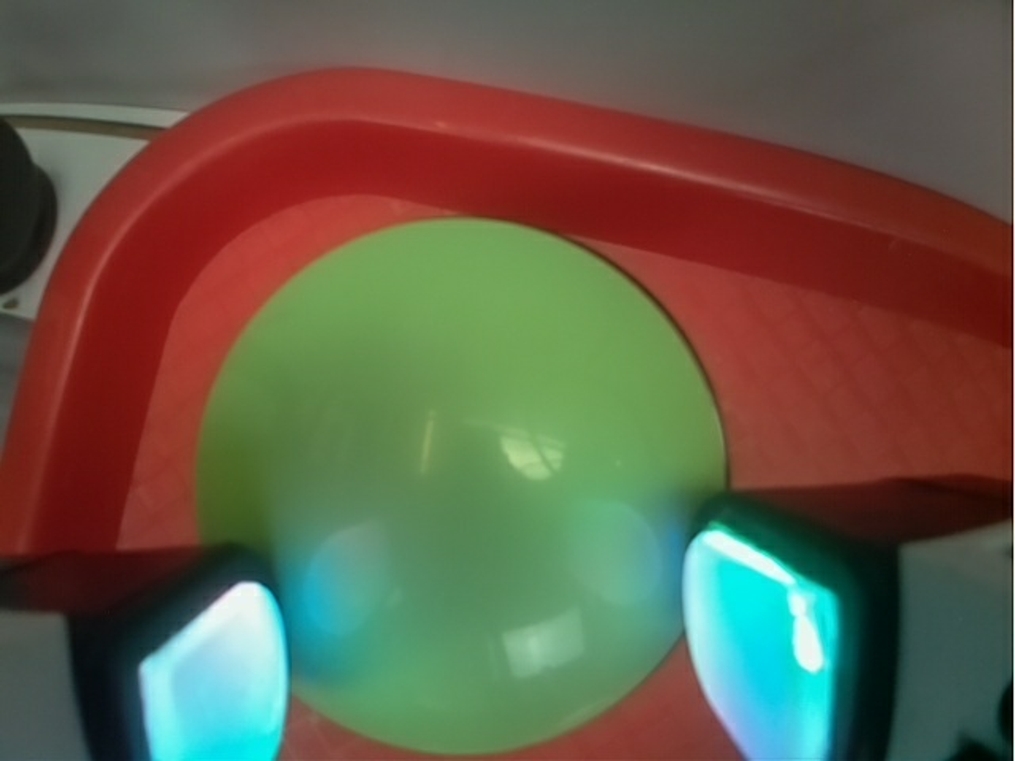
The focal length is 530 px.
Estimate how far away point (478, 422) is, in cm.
6.5
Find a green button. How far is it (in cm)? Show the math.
Pixel: (459, 476)
Endpoints: (330, 254), (607, 707)
Apparent span = sqrt((607 - 330)**2 + (707 - 254)**2) = 531 px
Actual span ~ 6.7 cm
Depth = focal length * actual span / apparent span = 530 * 6.7 / 531 = 6.7 cm
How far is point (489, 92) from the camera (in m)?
0.092
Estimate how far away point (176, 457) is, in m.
0.100
